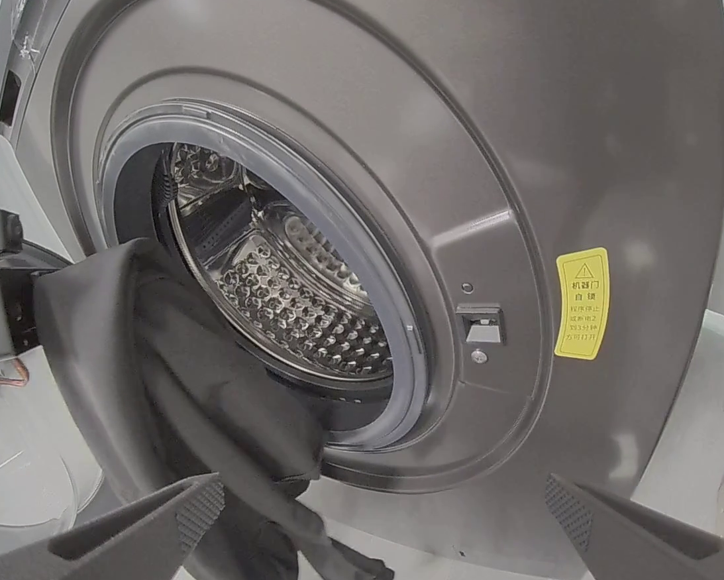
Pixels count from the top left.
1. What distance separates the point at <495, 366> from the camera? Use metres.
0.170 metres or so.
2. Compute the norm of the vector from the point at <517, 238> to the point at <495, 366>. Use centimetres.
roughly 7.6 centimetres
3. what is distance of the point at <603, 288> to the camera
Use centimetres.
I'd estimate 11.5 centimetres.
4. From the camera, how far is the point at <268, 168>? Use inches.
I'd estimate 6.3 inches.
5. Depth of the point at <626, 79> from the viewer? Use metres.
Roughly 0.075 metres from the viewpoint.
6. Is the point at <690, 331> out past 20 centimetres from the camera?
nope
